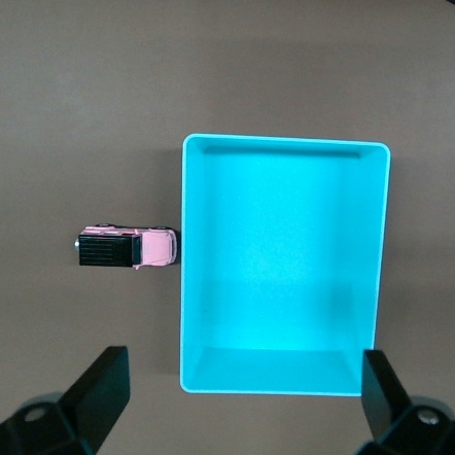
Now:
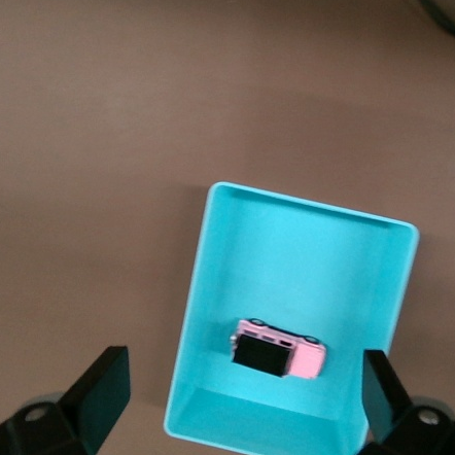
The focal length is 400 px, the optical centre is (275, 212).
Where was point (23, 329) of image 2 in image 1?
[15, 328]
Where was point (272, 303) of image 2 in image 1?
[262, 251]
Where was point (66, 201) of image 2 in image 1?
[34, 189]
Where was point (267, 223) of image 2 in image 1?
[243, 175]
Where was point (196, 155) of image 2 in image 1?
[159, 119]
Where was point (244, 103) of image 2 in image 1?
[198, 58]
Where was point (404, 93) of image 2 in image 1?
[353, 23]
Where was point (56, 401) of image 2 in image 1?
on the gripper
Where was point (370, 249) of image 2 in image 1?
[346, 181]
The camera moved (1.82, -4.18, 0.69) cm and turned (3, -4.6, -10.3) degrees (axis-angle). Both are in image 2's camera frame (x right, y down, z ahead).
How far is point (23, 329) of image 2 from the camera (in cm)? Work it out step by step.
In image 1: (15, 328)
Lens distortion: small
With the camera's turn undone = (15, 328) rotated by (-3, 4.6, 10.3) degrees = (38, 300)
Shift in y = 300 − 329 = -29 px
Pixels from centre = 300 − 212 = 88 px
Depth = (focal length × move down − pixels from centre × move ahead) / shift = (400 × (-4.18) − 88 × 0.69) / (-29) = (-1672 − 60.72) / (-29) = -1732.72 / (-29) = 59.7 cm
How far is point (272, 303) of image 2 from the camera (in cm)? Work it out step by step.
In image 1: (262, 251)
Lens distortion: small
With the camera's turn undone = (262, 251) rotated by (-3, 4.6, 10.3) degrees = (285, 272)
Shift in y = 272 − 303 = -31 px
Pixels from centre = 272 − 212 = 60 px
Depth = (focal length × move down − pixels from centre × move ahead) / shift = (400 × (-4.18) − 60 × 0.69) / (-31) = (-1672 − 41.4) / (-31) = -1713.4 / (-31) = 55.3 cm
